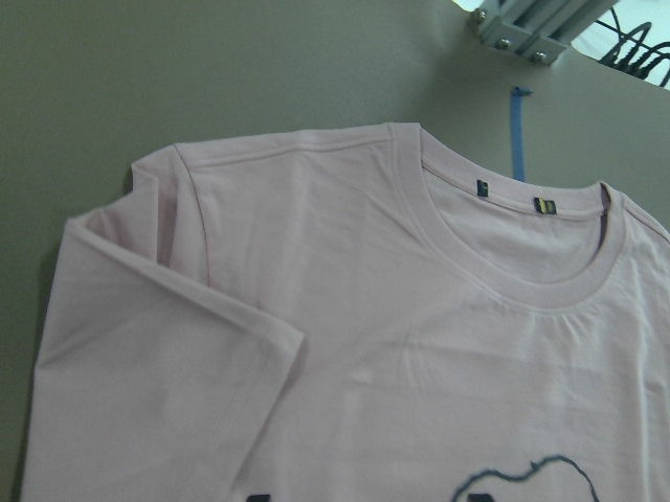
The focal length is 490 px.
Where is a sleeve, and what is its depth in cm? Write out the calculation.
Location: (161, 371)
Edges: (47, 313), (291, 365)
Span in the image = √((291 - 47)² + (365 - 313)²) = 249 px
True span ≈ 11.2 cm
Distance = focal length · true span / span in the image = 490 · 11.2 / 249 = 22.0 cm
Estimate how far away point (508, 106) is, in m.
0.354
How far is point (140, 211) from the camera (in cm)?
23.9
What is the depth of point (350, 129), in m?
0.299
